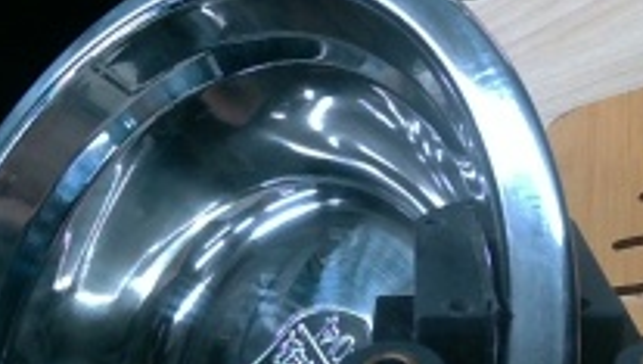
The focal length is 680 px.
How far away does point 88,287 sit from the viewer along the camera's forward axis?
150mm

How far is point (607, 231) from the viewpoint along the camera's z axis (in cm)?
18.4

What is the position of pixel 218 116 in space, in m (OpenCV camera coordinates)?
(-0.019, -0.013, 0.139)

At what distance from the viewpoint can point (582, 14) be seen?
9.90 inches

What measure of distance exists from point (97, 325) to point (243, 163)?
1.81 inches

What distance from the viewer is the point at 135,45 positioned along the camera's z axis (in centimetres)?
12.9

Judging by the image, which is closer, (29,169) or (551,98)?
(29,169)

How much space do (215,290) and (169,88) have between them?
4.1 centimetres

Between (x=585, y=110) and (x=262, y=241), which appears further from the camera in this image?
(x=585, y=110)

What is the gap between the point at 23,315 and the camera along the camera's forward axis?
14.8 cm

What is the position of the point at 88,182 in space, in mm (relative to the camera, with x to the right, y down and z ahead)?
(-47, 0, 148)

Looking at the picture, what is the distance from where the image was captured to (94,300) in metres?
0.149

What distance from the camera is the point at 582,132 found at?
21.3cm

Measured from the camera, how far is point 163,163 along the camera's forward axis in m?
0.147

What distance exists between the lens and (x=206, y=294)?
14.4 centimetres

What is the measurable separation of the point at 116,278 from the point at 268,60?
5.9 centimetres

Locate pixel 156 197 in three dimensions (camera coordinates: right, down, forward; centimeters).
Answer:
(-3.4, 0.4, 14.9)

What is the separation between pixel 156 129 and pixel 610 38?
6.58 inches

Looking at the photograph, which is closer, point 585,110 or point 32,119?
point 32,119

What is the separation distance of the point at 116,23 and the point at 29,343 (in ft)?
0.225
